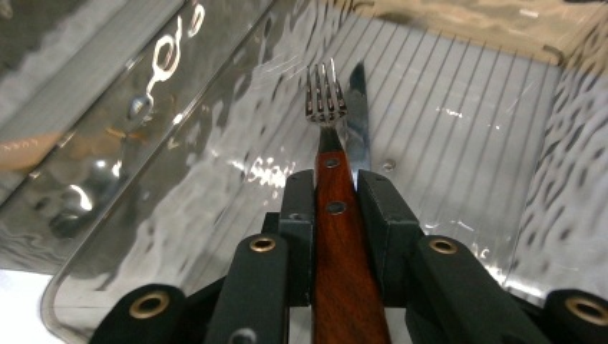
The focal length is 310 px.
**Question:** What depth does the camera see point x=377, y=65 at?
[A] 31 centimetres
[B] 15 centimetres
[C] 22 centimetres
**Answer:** C

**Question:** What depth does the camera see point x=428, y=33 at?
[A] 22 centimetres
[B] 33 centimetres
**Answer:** A

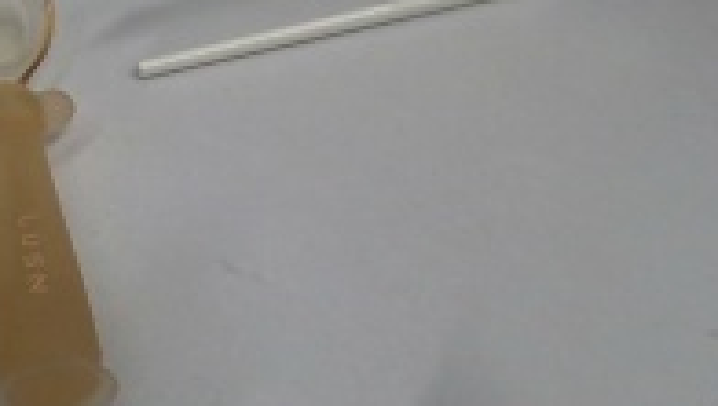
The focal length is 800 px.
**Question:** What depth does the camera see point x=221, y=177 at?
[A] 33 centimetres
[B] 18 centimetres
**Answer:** B

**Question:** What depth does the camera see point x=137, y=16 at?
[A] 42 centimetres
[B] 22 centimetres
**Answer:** B

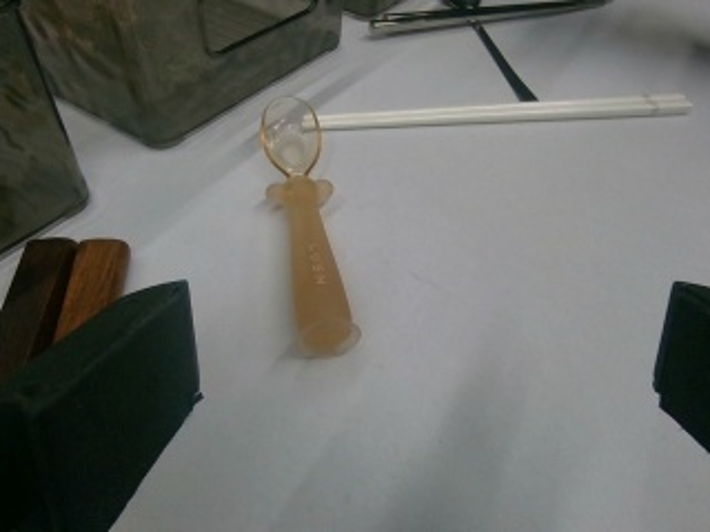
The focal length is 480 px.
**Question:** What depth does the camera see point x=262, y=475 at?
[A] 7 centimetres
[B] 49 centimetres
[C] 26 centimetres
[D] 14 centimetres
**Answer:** D

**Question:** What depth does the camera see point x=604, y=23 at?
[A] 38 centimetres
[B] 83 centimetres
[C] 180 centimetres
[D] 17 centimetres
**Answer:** A

